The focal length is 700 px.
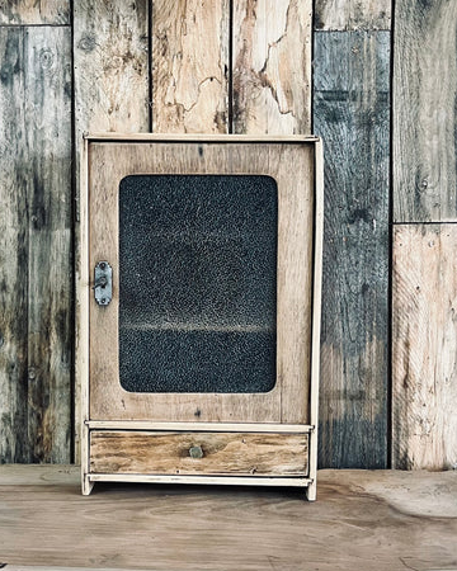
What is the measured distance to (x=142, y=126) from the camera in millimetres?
1202

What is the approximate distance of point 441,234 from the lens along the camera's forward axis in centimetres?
123

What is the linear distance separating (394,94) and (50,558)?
916 millimetres

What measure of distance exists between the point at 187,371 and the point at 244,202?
263 mm

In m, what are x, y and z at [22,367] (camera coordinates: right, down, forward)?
(-0.37, 0.15, 1.22)

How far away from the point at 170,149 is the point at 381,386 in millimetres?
568

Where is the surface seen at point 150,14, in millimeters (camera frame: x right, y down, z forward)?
(-136, -472, 1192)

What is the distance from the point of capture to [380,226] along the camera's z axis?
1229 millimetres

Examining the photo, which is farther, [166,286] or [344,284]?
[344,284]

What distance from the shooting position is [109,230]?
100 cm

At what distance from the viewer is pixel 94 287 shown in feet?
3.30

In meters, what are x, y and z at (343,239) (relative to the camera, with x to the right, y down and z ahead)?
(0.20, -0.08, 1.23)

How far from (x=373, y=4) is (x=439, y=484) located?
816 millimetres

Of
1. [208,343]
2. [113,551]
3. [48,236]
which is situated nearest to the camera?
[113,551]

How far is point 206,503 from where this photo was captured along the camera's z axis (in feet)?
3.34

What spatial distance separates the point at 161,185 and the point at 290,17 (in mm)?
429

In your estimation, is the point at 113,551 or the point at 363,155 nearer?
the point at 113,551

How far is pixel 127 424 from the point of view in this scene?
1.02 m

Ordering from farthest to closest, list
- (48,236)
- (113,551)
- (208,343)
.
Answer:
(48,236)
(208,343)
(113,551)

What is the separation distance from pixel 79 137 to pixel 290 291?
47 centimetres

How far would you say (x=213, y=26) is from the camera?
1199 millimetres

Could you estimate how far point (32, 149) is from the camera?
3.93 ft

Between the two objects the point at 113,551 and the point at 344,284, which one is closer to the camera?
the point at 113,551
